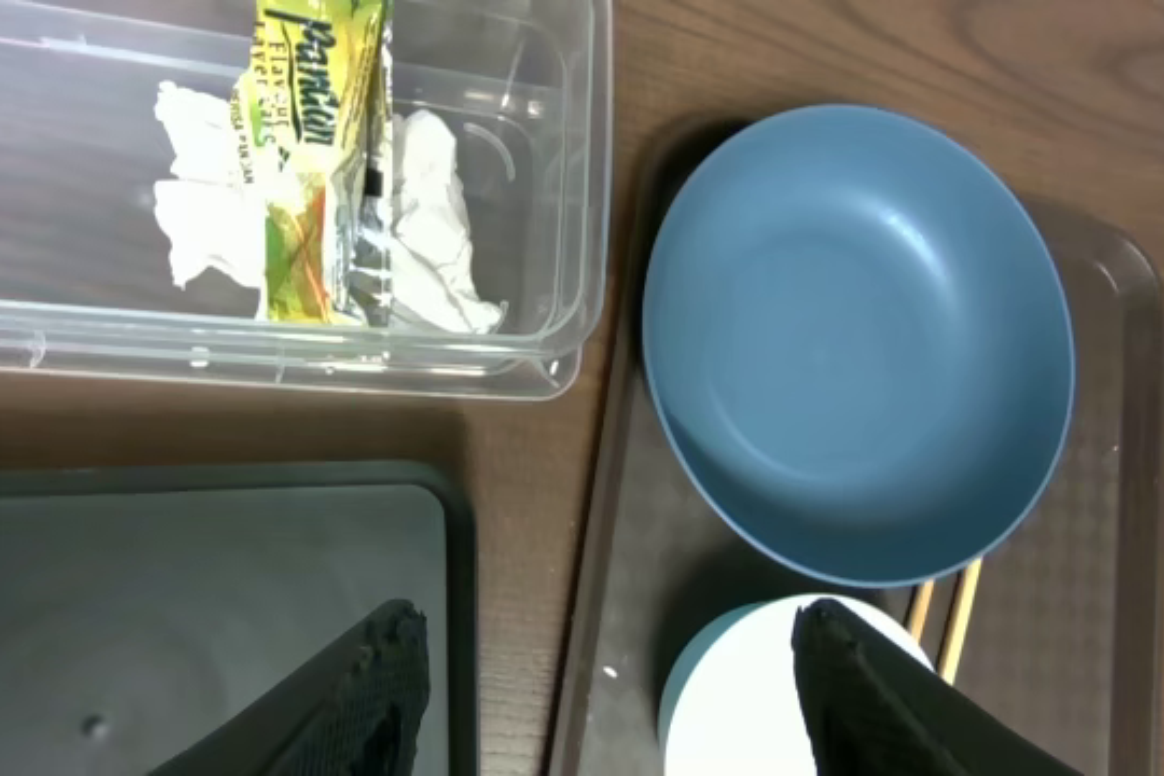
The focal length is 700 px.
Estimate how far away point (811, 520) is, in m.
0.310
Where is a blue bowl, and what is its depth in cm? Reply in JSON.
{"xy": [863, 348], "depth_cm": 33.9}
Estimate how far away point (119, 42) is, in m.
0.276
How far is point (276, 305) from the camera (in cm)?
24.7
